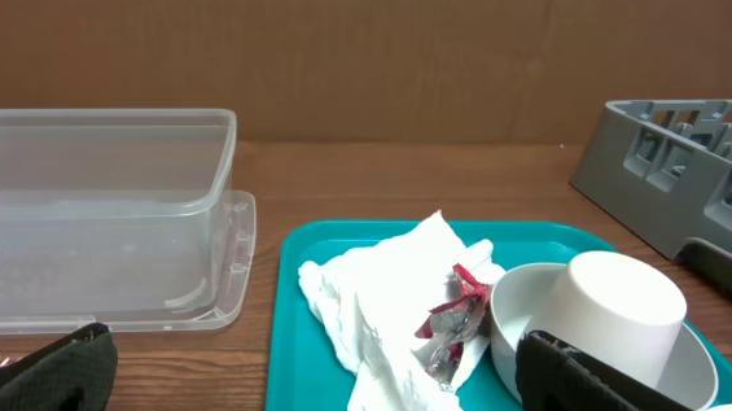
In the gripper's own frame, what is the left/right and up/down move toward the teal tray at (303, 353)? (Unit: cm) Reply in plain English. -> The alignment correction needed for the teal tray at (303, 353) in the gripper frame is 1.0 cm left and 14.9 cm down.
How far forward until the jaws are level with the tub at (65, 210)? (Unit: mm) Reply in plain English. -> In the pointing direction, the distance still to close between the jaws and the tub at (65, 210) is 153 mm.
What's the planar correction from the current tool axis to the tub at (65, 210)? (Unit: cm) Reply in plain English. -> The in-plane displacement from the gripper axis to the tub at (65, 210) amounts to 15.3 cm left and 4.6 cm down.
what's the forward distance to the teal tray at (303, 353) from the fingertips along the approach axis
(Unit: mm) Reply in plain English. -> Along the tool axis, the teal tray at (303, 353) sits beyond the tool tip by 140 mm.
